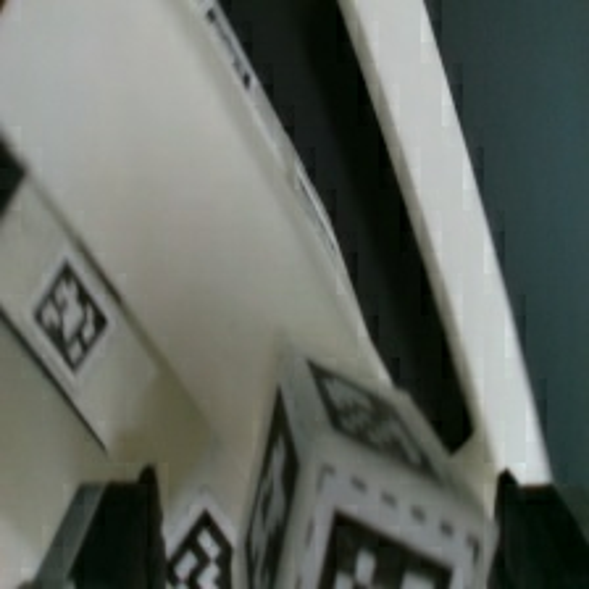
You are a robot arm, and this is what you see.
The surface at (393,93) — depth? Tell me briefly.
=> The depth of the surface at (393,93) is 5.2 inches.
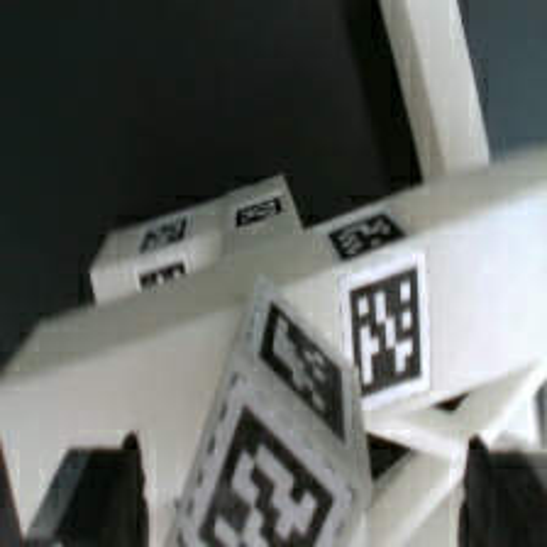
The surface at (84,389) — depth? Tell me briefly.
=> The depth of the surface at (84,389) is 4.2 inches.
